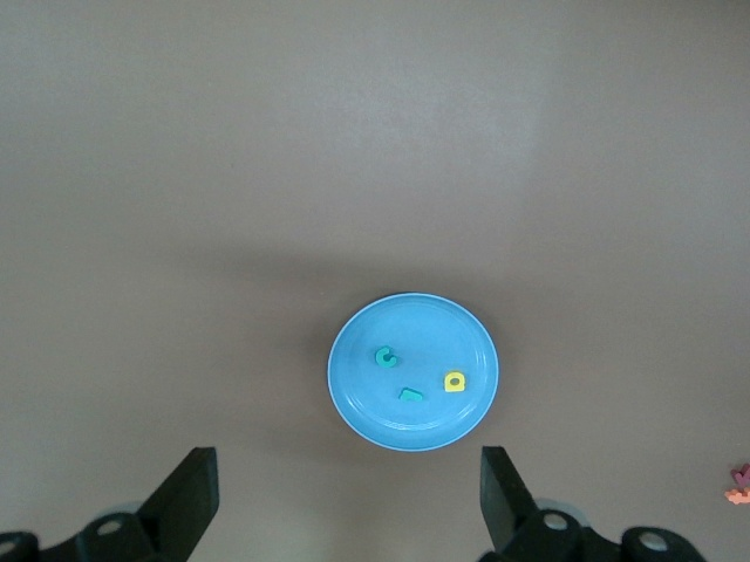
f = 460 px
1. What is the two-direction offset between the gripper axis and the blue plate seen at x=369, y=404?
left by 1 mm, down by 115 mm
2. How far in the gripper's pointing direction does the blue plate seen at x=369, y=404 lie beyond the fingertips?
378 mm
